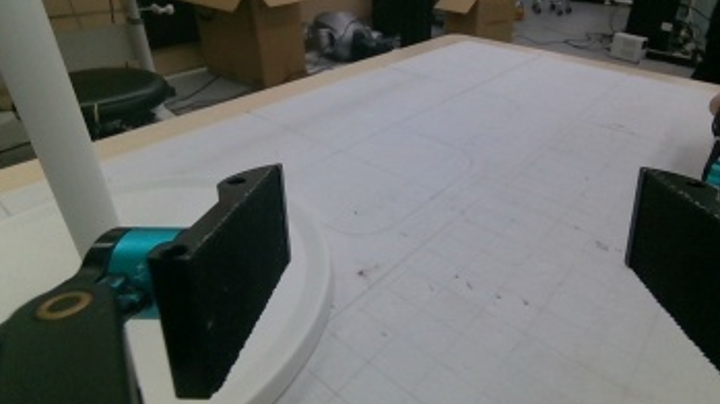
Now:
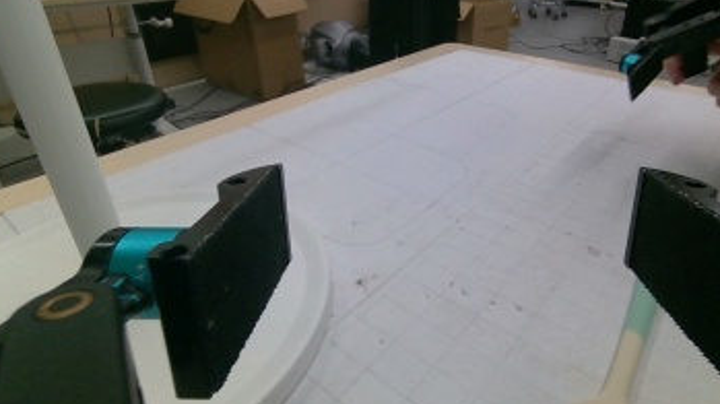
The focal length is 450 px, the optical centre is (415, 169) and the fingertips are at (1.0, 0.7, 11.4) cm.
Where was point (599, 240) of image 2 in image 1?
[608, 234]
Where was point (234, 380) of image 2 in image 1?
[232, 376]
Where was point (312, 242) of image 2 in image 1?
[313, 231]
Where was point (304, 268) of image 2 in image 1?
[304, 257]
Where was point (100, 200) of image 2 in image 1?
[96, 194]
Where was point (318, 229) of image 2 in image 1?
[319, 218]
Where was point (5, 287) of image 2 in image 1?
out of view
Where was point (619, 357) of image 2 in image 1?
[629, 355]
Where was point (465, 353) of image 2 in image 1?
[470, 348]
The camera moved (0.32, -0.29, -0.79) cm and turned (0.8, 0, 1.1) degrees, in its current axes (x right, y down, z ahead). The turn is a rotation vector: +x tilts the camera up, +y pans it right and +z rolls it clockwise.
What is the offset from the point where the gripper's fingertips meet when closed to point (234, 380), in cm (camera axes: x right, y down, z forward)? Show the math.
Match in image 1: (232, 376)
Lens distortion: small
Corrected for the turn = (232, 376) rotated by (-0.8, 0, -1.1) degrees = (235, 387)
Disparity in y = 387 - 380 = 7 px, too small to triangulate
Depth by eye: about 18.8 cm
Right of the camera = (x - centre x) * depth / focal length = (234 - 415) * 18.8 / 450 = -7.6 cm
Down from the camera = (y - centre y) * depth / focal length = (380 - 169) * 18.8 / 450 = 8.8 cm
Offset = (right, down, depth) - fingertips = (-7.6, 8.8, 18.8) - (1.0, 0.7, 11.4) = (-8.6, 8.1, 7.4) cm
Between the fingers? no
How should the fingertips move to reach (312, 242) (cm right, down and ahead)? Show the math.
Match in image 1: (313, 231)
Lens distortion: small
Corrected for the turn = (313, 231) rotated by (-0.8, 0, -1.1) degrees = (314, 239)
Disparity in y = 239 - 242 = -3 px, too small to triangulate
Depth by eye: about 27.2 cm
Right of the camera = (x - centre x) * depth / focal length = (312 - 415) * 27.2 / 450 = -6.2 cm
Down from the camera = (y - centre y) * depth / focal length = (242 - 169) * 27.2 / 450 = 4.4 cm
Offset = (right, down, depth) - fingertips = (-6.2, 4.4, 27.2) - (1.0, 0.7, 11.4) = (-7.2, 3.7, 15.8) cm
Between the fingers? no
